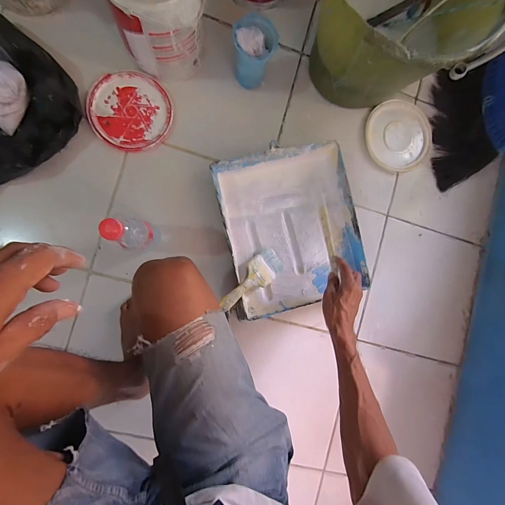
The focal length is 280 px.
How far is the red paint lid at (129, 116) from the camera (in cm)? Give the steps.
Edge pixels: (85, 111), (173, 111)
Real size ≈ 19.4 cm
Size in pixels = 173 − 85 = 88 px
Distance from the camera = focal length × real size ÷ size in pixels = 280 × 19.4 ÷ 88 = 61.7 cm
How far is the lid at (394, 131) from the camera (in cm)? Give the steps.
Edge pixels: (397, 99), (397, 173)
Real size ≈ 18.8 cm
Size in pixels = 173 − 99 = 74 px
Distance from the camera = focal length × real size ÷ size in pixels = 280 × 18.8 ÷ 74 = 71.1 cm
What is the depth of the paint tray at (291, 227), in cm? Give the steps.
Edge pixels: (271, 147), (306, 305)
Real size ≈ 36.2 cm
Size in pixels = √((306 − 271)² + (305 − 147)²) = 162 px
Distance from the camera = focal length × real size ÷ size in pixels = 280 × 36.2 ÷ 162 = 62.6 cm
